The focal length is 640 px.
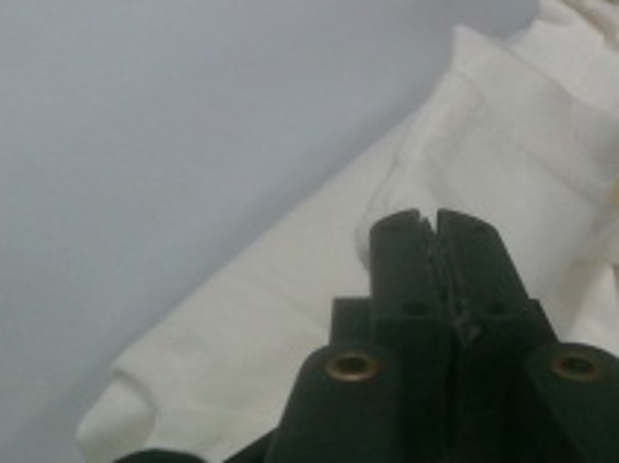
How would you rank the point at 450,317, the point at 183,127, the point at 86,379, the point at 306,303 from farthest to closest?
the point at 183,127 → the point at 306,303 → the point at 86,379 → the point at 450,317

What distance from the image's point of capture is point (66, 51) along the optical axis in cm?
29.3

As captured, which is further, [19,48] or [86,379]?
[19,48]

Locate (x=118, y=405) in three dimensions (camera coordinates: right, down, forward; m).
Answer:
(-0.052, 0.049, 0.183)

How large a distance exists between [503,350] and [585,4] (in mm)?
185

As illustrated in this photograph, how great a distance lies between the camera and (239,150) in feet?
0.864

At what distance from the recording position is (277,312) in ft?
0.683

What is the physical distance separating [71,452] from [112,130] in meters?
0.133

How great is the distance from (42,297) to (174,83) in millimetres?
124

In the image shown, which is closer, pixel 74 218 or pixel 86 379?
pixel 86 379

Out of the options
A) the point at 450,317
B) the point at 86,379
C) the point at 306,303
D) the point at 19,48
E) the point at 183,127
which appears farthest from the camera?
the point at 19,48

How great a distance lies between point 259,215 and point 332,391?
17.2 cm

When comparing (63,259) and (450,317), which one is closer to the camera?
(450,317)

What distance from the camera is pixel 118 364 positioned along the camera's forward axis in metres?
0.190

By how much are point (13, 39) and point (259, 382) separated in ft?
0.665

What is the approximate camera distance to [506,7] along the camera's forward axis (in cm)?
39.4

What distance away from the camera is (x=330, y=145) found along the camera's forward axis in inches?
10.80

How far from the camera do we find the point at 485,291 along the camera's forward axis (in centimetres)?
8.5

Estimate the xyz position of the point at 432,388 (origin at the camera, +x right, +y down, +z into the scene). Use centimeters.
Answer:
(1.5, 2.0, 7.9)

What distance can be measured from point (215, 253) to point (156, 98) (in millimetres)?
93

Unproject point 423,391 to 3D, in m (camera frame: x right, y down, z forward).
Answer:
(0.014, 0.020, 0.078)

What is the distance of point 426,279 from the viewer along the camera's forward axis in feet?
0.293

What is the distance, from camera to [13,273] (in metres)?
0.210
